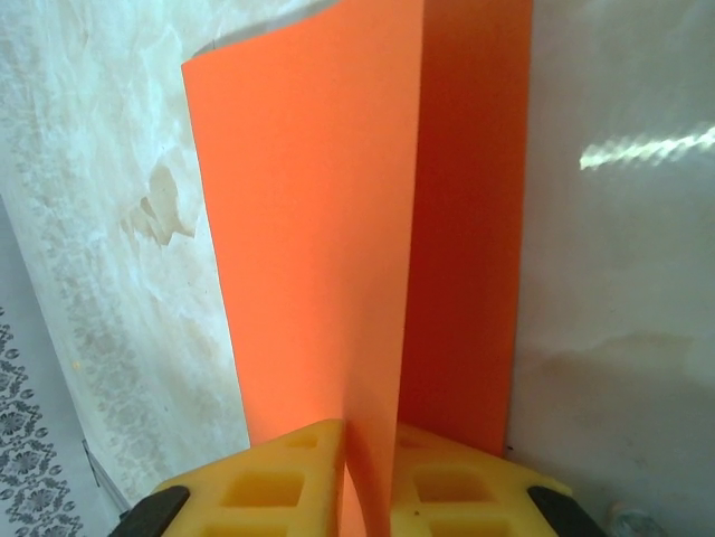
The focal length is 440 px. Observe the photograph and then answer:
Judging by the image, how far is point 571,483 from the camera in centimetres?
7.0

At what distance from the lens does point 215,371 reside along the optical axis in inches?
6.61

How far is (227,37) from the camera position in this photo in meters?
0.103

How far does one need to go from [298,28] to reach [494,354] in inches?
2.77

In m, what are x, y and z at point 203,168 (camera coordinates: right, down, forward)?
(-0.045, -0.030, 0.127)

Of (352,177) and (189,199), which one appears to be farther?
(189,199)

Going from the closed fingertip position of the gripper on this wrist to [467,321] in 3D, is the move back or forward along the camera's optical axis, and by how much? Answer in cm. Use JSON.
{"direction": "back", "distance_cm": 2.0}

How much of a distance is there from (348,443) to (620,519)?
48 millimetres

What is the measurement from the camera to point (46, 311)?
0.506m

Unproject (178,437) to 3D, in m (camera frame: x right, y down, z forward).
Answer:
(-0.096, 0.088, 0.234)

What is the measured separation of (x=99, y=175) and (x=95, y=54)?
0.057m

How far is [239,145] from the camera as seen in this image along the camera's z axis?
0.110 meters

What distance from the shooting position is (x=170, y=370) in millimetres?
210

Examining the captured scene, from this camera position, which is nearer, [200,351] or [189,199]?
[189,199]

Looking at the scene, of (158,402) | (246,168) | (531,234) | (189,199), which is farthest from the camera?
(158,402)

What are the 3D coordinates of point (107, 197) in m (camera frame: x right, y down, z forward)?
(-0.118, -0.036, 0.206)

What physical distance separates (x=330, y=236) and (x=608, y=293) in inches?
2.11

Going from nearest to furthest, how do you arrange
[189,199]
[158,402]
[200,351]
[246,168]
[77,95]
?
[246,168]
[189,199]
[200,351]
[77,95]
[158,402]

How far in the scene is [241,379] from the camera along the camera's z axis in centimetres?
15.1

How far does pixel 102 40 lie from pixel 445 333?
166 millimetres

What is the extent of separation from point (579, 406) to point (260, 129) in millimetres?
85

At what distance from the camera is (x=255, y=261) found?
0.121 m

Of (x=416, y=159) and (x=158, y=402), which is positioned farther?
(x=158, y=402)

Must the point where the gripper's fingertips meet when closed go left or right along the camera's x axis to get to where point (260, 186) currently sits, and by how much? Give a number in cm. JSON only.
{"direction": "left", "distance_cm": 2.4}

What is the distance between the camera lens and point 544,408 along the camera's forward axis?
70mm

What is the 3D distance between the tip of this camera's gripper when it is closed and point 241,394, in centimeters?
7.4

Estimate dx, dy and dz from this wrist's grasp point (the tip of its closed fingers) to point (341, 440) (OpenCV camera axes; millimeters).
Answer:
(-4, -5, -13)
